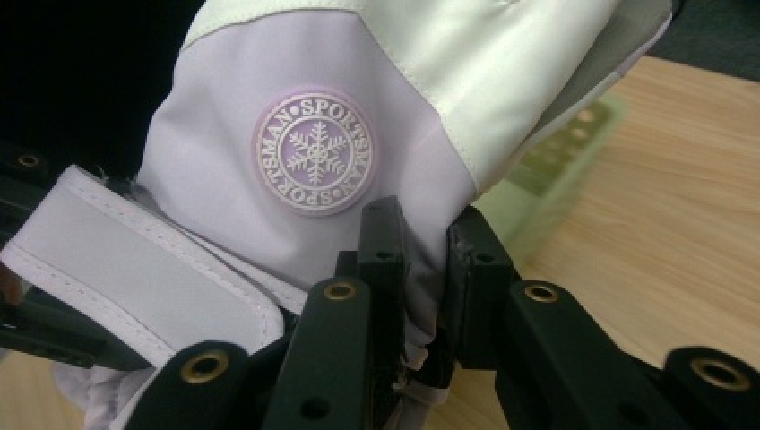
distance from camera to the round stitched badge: 9.7 centimetres
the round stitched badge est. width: 2.9 centimetres
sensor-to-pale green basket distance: 29.5 centimetres
